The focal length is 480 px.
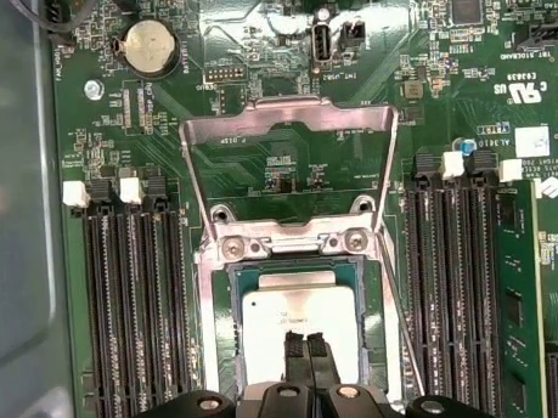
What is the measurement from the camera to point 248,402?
11.6 cm

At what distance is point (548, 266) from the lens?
7.47 inches

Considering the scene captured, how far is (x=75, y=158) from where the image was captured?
19.0cm

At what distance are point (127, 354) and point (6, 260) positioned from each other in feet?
0.196

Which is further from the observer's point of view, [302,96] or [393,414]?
[302,96]

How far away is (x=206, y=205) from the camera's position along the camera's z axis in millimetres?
185

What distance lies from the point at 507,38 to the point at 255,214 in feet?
0.396

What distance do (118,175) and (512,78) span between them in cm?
16.0

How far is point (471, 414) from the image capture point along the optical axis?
0.337ft

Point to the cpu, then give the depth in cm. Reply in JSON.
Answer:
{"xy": [300, 310], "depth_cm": 18.3}

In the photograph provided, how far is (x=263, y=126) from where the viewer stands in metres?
0.184

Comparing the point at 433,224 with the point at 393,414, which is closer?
the point at 393,414

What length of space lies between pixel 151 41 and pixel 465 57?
0.122 metres

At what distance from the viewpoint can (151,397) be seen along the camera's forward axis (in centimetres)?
19.2

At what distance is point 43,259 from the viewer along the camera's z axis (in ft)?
0.592

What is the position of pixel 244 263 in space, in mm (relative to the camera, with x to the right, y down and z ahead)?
(-13, 21, 186)

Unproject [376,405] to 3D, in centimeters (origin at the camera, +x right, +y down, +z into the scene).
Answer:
(2.2, 4.4, 11.0)

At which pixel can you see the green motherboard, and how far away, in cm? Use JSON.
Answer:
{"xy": [477, 50], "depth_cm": 18.6}
